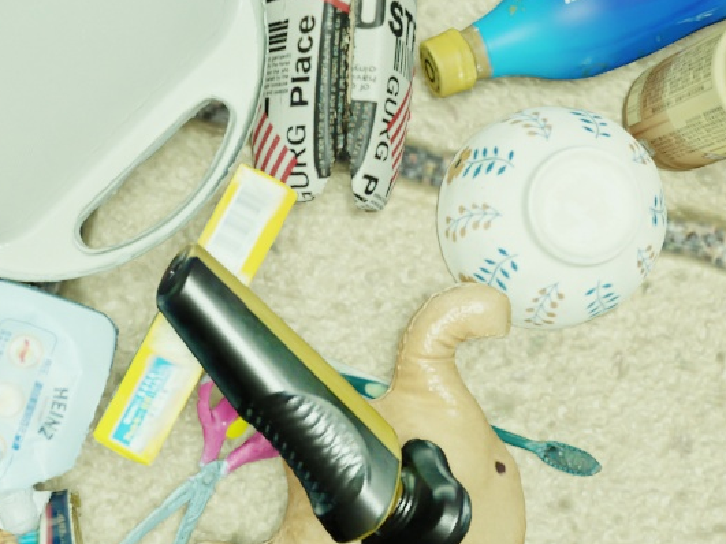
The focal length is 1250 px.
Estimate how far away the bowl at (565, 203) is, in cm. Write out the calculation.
Opposite edges: (435, 216), (666, 216)
True span: about 11.3 cm
Apparent span = 666 - 435 = 231 px
Distance = focal length * true span / apparent span = 1250 * 11.3 / 231 = 61.1 cm
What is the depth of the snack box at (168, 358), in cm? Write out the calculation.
Opposite edges: (270, 175), (120, 454)
True span: about 14.9 cm
Apparent span = sqrt((270 - 120)^2 + (454 - 175)^2) = 317 px
Distance = focal length * true span / apparent span = 1250 * 14.9 / 317 = 58.8 cm
